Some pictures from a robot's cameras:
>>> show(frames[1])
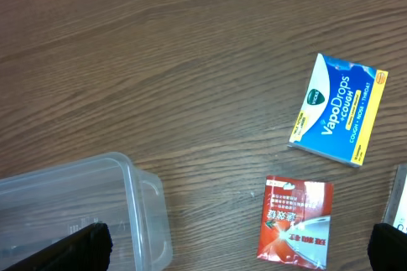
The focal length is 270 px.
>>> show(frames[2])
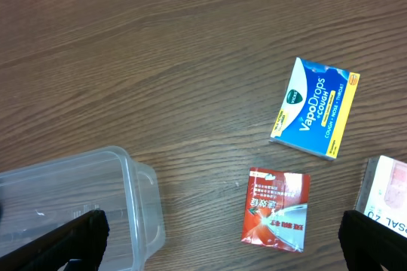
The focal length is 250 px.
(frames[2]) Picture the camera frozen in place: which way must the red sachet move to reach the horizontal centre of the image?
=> left
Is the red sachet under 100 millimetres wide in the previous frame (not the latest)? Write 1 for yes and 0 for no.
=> 1
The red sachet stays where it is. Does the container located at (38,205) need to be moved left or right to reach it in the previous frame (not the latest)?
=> right
